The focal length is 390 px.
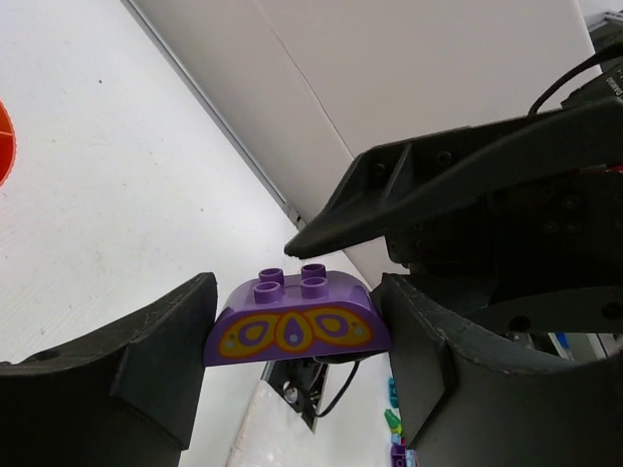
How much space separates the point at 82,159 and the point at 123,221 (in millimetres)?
80

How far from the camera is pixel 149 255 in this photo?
0.457m

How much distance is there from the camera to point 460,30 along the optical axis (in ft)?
1.943

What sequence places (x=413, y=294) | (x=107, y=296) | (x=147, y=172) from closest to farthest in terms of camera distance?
1. (x=413, y=294)
2. (x=107, y=296)
3. (x=147, y=172)

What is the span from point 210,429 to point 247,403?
0.217 feet

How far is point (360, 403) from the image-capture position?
69.1cm

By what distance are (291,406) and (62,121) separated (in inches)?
17.87

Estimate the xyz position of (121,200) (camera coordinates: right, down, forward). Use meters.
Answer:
(-0.221, -0.038, 0.454)

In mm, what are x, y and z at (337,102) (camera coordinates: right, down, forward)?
(45, -228, 689)

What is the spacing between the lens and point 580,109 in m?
0.127

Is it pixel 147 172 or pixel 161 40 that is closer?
pixel 147 172

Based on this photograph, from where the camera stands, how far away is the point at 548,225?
0.512 ft

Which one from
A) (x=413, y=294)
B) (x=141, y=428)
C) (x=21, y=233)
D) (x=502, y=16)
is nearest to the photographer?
(x=141, y=428)

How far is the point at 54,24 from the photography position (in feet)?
1.568

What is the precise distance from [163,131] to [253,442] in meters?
0.432

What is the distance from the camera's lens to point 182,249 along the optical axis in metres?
0.501

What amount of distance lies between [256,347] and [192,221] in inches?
17.28

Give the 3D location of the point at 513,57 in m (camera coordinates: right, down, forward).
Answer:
(0.309, -0.269, 0.598)

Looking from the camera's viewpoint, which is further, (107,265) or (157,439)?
(107,265)

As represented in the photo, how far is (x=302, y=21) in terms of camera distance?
2.070 ft

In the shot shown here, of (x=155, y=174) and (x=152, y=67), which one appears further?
(x=152, y=67)

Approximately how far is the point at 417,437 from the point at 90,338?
0.265 ft

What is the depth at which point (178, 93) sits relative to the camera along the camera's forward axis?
62.4 cm
